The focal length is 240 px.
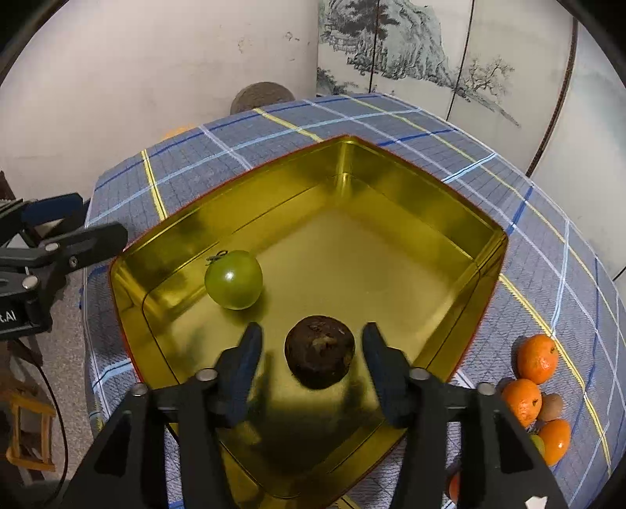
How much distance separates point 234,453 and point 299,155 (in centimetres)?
21.7

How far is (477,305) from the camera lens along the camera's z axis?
12.3 centimetres

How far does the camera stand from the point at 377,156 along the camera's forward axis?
0.199 m

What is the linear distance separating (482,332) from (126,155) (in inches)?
68.36

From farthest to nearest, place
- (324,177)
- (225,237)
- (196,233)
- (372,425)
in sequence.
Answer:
(324,177), (225,237), (196,233), (372,425)

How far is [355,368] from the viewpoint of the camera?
5.30 inches

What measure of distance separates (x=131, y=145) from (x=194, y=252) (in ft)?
4.957

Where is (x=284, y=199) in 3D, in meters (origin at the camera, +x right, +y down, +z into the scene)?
(-0.024, -0.060, 0.210)

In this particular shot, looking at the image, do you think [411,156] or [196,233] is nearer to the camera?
[196,233]

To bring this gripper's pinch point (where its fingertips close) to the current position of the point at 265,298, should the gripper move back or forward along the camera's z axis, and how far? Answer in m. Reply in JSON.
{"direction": "forward", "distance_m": 0.031}

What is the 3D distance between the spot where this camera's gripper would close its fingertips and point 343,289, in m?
0.047

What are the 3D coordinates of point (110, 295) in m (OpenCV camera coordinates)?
(-0.171, 0.025, 0.152)

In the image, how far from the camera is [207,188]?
232 mm

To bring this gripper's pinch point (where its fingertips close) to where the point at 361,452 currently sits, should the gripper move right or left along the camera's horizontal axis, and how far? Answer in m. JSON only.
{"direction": "right", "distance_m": 0.026}

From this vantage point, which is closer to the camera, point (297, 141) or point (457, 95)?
point (297, 141)

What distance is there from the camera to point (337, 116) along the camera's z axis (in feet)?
1.173

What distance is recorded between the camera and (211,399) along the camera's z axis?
66mm

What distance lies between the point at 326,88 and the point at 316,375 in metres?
1.739

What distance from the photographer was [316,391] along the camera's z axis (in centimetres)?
12.6

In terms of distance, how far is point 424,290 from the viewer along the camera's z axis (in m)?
0.166

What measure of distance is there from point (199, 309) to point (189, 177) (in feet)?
0.582

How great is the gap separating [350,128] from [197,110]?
4.358 ft

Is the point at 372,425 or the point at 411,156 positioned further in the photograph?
the point at 411,156

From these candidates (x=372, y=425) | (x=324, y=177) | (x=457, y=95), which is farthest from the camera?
(x=457, y=95)

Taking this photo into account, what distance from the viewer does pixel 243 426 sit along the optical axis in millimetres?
111

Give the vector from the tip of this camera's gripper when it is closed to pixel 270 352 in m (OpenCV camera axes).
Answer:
(-0.025, 0.016, 0.010)

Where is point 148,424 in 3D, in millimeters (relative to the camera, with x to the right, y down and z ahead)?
(-51, 49, 50)
